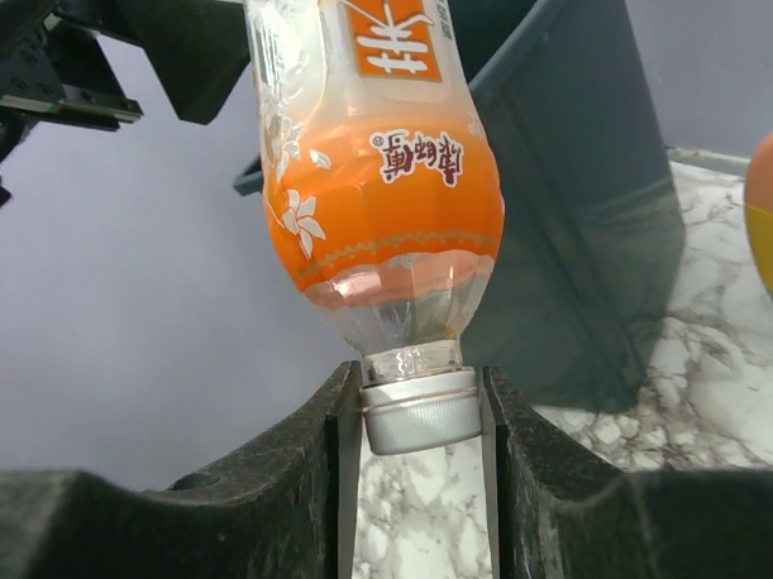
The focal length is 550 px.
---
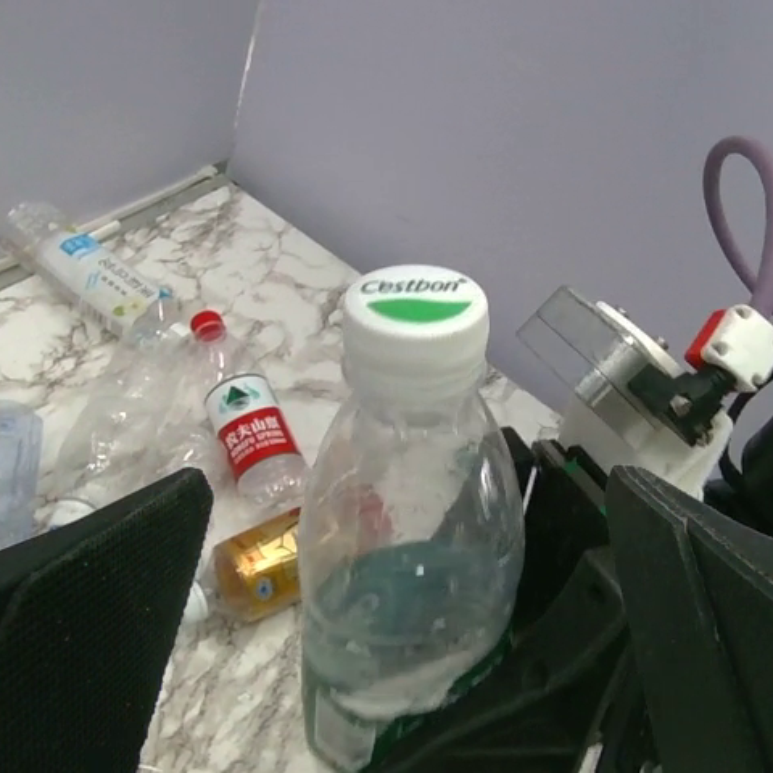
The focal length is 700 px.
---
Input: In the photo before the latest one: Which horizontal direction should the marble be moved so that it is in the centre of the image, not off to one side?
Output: left
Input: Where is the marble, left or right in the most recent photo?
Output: left
